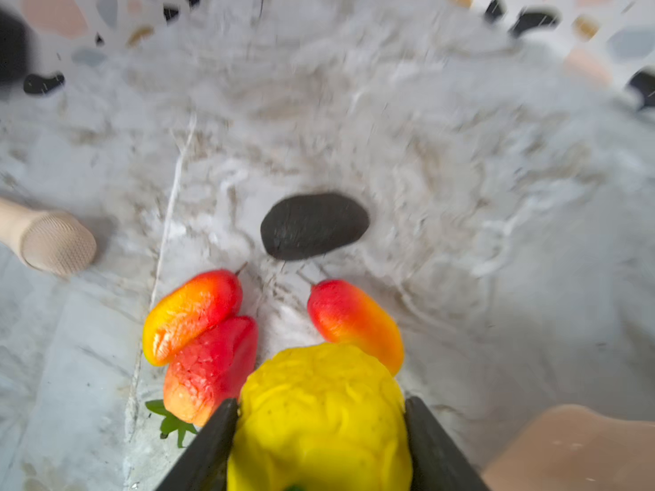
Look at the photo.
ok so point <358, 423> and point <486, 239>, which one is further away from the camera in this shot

point <486, 239>

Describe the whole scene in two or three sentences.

The camera looks down on a grey, marble-patterned surface, with a speckled terrazzo-like pattern visible in the upper corners. Several red, orange and yellow fruit-like items lie near a dark oval object, and a bumpy yellow object sits between the gripper's dark fingers at the bottom. A beige cylindrical object is at the left edge, and a blurry beige shape is at the lower right.

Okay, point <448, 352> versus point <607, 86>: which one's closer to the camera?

point <448, 352>

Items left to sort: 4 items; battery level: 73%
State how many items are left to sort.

4 items

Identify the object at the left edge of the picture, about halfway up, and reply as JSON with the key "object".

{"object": "beige cylindrical object with a rounded, textured end"}

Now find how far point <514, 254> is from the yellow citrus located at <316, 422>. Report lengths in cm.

25.7

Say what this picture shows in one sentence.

A gripper's dark fingers are around a lumpy yellow object above a grey marbled surface with red-and-yellow fruit-like items and a black oval object on it.

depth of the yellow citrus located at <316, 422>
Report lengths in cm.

7.7

